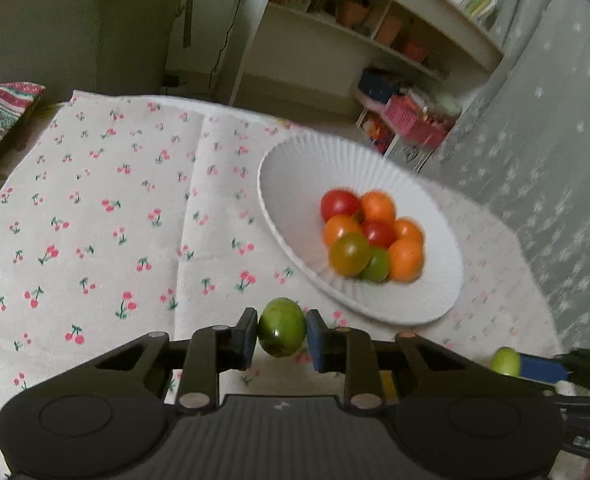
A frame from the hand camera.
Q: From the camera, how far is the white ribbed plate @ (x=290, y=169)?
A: Around 25 cm
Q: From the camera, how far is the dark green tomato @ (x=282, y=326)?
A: Around 14 cm
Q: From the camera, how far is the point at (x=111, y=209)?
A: Around 20 cm
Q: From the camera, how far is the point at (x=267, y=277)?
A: Around 22 cm
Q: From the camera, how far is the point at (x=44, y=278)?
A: Around 14 cm
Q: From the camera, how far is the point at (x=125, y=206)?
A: Around 20 cm
